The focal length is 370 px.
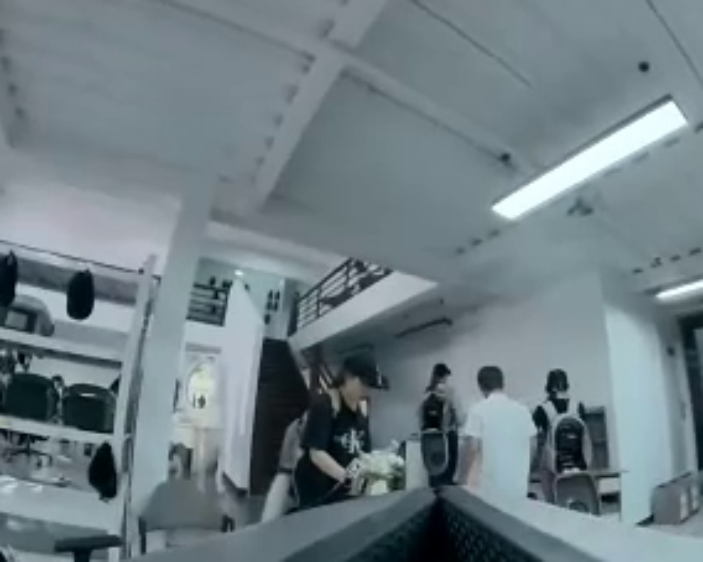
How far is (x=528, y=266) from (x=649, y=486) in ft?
9.461

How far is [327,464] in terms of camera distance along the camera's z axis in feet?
5.802

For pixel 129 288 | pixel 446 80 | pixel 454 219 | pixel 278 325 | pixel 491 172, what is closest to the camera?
pixel 446 80

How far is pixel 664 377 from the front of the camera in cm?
357.2

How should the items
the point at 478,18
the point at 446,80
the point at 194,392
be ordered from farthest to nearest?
the point at 194,392 > the point at 446,80 > the point at 478,18

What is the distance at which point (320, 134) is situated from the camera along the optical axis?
7.785 feet

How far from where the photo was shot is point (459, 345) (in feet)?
16.320

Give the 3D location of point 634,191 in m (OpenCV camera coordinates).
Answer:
(2.153, -0.730, 2.318)

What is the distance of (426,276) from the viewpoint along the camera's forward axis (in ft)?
11.876

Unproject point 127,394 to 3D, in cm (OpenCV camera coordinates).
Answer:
(-115.1, 55.6, 179.5)

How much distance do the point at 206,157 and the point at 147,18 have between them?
1114 millimetres

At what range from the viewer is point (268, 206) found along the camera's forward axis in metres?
3.016

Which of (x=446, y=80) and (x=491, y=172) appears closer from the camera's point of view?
(x=446, y=80)

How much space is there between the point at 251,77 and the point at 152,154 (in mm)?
1151

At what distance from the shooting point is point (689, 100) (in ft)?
4.815

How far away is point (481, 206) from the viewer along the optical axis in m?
2.875

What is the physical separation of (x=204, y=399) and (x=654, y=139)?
5.489 metres

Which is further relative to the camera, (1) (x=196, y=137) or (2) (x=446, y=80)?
(1) (x=196, y=137)

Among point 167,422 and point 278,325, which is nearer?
point 167,422

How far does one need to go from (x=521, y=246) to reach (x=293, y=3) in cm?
267.6

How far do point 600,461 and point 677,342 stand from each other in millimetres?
2624

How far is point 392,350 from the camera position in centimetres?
624.1

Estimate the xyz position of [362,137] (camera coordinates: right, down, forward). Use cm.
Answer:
(5.0, -92.2, 234.2)
